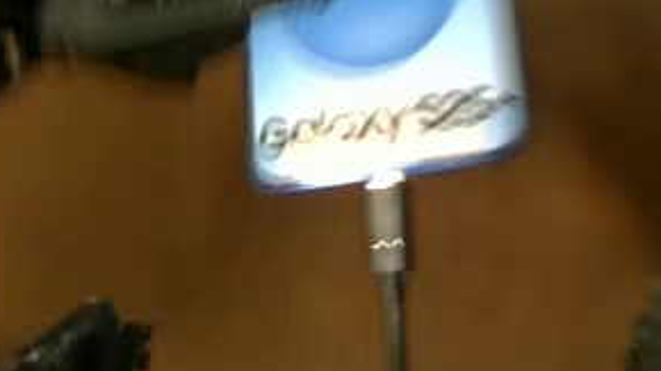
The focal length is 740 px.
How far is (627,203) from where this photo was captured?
1.354ft

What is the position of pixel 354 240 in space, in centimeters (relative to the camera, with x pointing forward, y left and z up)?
(45.9, -1.5, -3.2)

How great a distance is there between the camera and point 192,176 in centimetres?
53.1

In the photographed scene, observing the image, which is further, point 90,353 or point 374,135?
point 374,135

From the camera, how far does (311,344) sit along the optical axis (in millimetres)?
431

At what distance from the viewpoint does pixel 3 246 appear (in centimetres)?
55.2

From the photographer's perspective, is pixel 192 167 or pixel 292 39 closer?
pixel 292 39

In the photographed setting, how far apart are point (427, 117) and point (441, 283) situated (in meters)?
0.253

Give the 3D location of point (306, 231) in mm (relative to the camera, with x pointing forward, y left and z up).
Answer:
(474, 15, -28)

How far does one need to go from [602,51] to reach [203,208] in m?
0.287

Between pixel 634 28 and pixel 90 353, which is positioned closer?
pixel 90 353

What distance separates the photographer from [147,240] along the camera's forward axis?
0.511 meters

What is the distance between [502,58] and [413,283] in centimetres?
26.5

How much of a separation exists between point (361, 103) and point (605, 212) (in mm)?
269

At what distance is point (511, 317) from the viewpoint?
0.400 metres

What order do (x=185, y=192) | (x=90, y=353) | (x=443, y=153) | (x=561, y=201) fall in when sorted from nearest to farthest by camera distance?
1. (x=90, y=353)
2. (x=443, y=153)
3. (x=561, y=201)
4. (x=185, y=192)

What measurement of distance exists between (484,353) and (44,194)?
1.155 ft

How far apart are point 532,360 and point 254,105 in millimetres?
245

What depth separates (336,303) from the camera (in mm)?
439

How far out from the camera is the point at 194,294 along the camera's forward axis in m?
0.475

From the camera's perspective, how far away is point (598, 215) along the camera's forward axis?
0.415 m

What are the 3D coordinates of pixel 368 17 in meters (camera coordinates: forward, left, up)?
(0.193, -0.010, 0.045)

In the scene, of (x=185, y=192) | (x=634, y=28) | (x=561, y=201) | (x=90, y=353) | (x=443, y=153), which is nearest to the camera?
(x=90, y=353)
